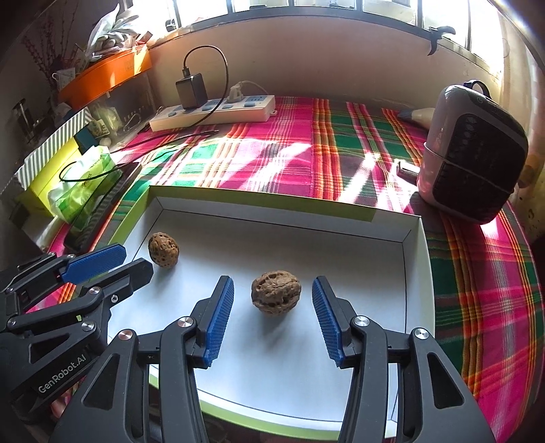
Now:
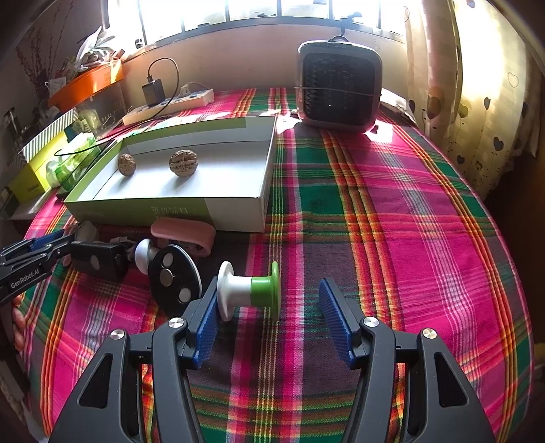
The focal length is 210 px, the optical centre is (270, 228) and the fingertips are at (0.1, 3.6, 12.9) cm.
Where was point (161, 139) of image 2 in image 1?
[218, 203]
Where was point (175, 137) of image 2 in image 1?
[244, 207]
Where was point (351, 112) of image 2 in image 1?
[482, 206]
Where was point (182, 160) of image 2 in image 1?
[280, 302]
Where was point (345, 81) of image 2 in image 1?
[490, 164]
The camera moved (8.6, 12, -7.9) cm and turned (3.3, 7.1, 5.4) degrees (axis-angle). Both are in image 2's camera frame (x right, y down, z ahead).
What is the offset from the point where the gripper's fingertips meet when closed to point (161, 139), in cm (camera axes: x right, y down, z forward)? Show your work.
Same point in image 1: (218, 203)
Lens distortion: too large to triangulate
Depth by eye ≈ 24.8 cm
Right of the camera ≈ -15.5 cm
Down from the camera ≈ -12.6 cm
Offset = (right, down, depth) - fingertips = (-15.5, -12.6, 24.8) - (0.1, 3.6, 12.9) = (-15.6, -16.2, 11.9) cm
Between the fingers? no
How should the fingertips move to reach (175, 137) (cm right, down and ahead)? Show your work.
Same point in image 1: (244, 207)
Lens distortion: too large to triangulate
Depth by eye ≈ 24.7 cm
Right of the camera ≈ -13.0 cm
Down from the camera ≈ -12.5 cm
Offset = (right, down, depth) - fingertips = (-13.0, -12.5, 24.7) - (0.1, 3.6, 12.9) = (-13.1, -16.1, 11.8) cm
Between the fingers? no
